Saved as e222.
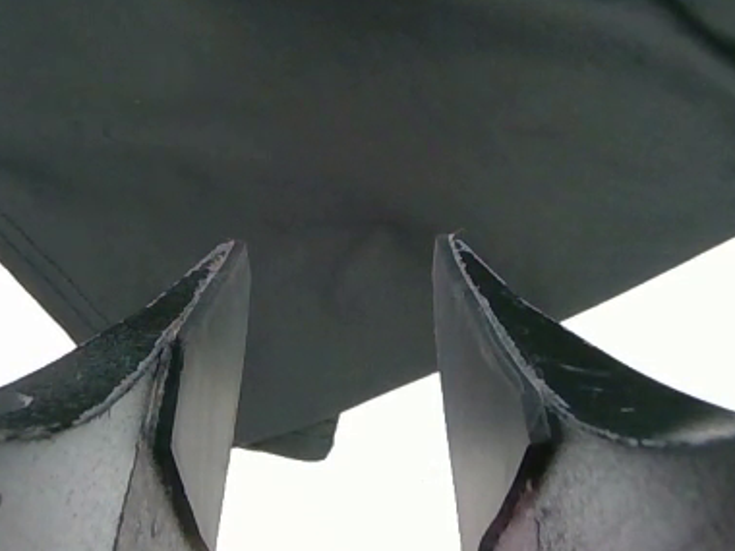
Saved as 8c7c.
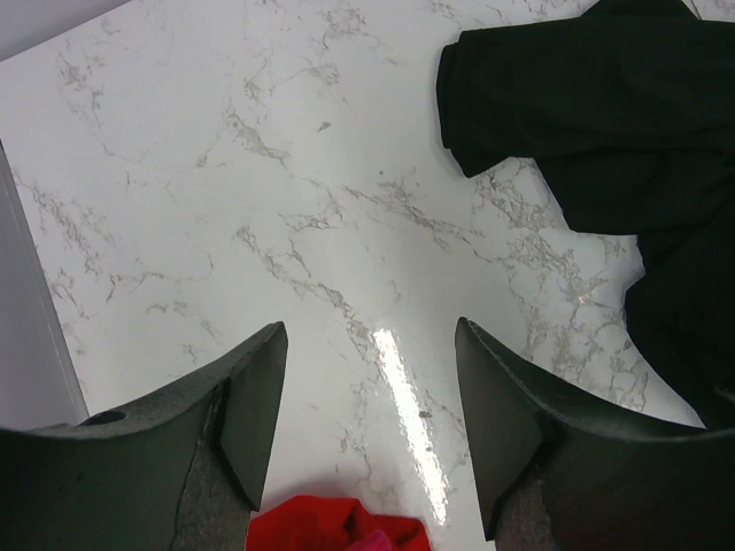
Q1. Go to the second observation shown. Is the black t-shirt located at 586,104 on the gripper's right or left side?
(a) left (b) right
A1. b

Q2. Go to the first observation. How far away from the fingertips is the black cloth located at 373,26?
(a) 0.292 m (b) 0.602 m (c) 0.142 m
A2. c

